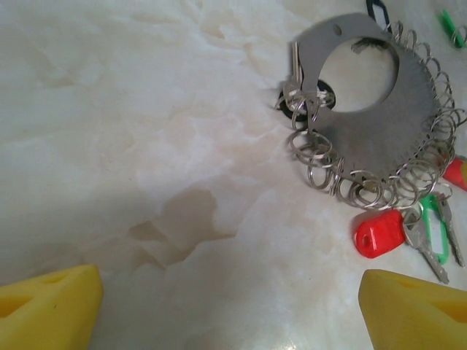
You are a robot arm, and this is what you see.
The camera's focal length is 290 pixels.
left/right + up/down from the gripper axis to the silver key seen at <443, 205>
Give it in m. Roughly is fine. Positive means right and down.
0.16, 0.04
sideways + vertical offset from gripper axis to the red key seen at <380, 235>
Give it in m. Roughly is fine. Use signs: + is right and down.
0.09, 0.03
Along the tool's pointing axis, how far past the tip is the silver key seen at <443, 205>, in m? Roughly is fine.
0.11
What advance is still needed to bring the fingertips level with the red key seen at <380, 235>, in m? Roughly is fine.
0.06
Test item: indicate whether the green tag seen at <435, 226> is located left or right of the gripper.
right
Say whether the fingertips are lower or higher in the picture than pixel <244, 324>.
higher
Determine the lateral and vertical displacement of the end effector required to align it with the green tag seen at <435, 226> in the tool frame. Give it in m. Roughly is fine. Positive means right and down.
0.14, 0.05
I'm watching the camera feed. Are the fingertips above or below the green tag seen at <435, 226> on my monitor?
below
